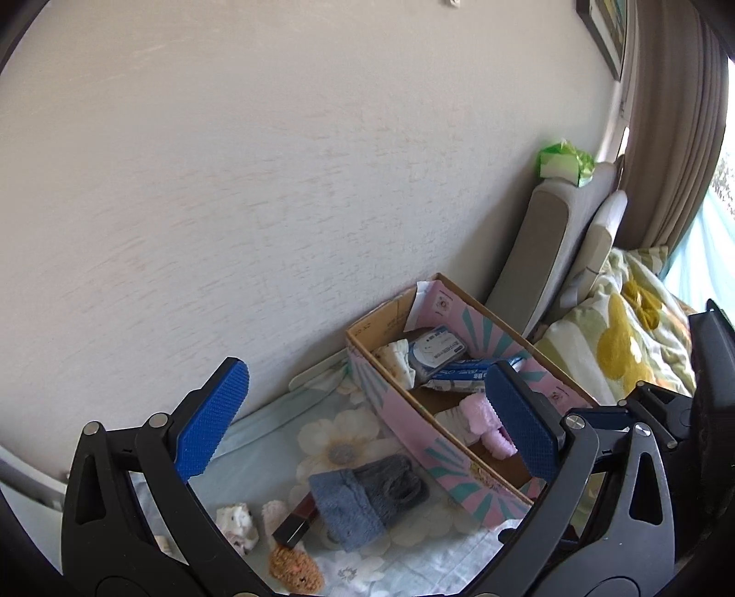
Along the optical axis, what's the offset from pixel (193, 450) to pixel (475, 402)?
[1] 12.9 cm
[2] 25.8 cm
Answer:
2
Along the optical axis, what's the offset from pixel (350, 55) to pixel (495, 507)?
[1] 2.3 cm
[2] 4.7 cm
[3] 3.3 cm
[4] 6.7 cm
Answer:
4
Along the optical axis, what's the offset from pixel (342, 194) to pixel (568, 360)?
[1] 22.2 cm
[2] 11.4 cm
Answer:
1
